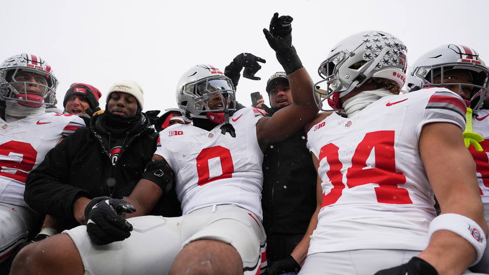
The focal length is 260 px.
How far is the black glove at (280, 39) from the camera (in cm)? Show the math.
Edge pixels: (275, 12), (288, 74)
Physical span parallel to the image plane ≈ 26.7 cm
Span in the image = √((288 − 275)² + (74 − 12)²) = 63 px
Depth = focal length × physical span ÷ span in the image = 260 × 26.7 ÷ 63 = 110.2 cm
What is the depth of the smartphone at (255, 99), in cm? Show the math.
Edge pixels: (255, 91), (255, 107)
Physical span parallel to the image plane ≈ 11.5 cm
Span in the image = 107 − 91 = 16 px
Depth = focal length × physical span ÷ span in the image = 260 × 11.5 ÷ 16 = 186.9 cm
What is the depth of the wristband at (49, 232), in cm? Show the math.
Edge pixels: (41, 229), (57, 233)
Physical span parallel to the image plane ≈ 7.5 cm
Span in the image = √((57 − 41)² + (233 − 229)²) = 16 px
Depth = focal length × physical span ÷ span in the image = 260 × 7.5 ÷ 16 = 121.9 cm
